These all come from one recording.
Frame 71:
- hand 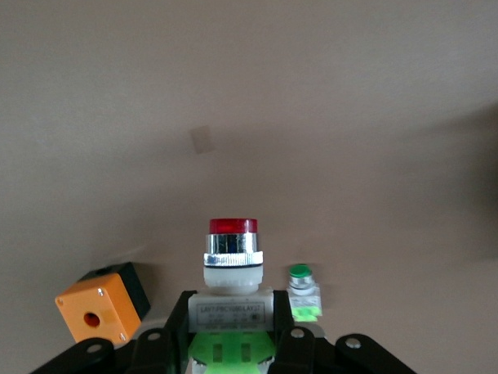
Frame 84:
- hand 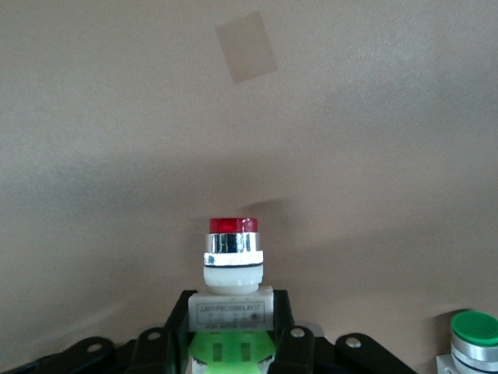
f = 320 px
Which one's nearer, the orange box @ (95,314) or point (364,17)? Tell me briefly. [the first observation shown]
Point (364,17), I think.
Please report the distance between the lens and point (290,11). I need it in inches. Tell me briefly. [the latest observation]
Maybe 6.1 inches.
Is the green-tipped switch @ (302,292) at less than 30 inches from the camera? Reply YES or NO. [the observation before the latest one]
YES.
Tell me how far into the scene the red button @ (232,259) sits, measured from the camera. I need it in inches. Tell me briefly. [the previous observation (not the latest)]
Looks like 6.0 inches.
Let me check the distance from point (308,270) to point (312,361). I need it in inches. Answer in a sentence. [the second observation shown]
I get 3.4 inches.
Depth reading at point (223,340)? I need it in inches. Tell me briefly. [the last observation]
About 5.4 inches.
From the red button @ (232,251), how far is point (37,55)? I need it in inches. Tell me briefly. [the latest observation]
5.5 inches or so.
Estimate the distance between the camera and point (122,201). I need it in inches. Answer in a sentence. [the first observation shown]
The camera is 15.8 inches from point (122,201).
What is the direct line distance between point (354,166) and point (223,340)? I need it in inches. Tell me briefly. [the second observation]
Somewhere around 4.2 inches.
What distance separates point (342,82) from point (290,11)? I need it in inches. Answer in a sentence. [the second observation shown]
I'd say 1.7 inches.
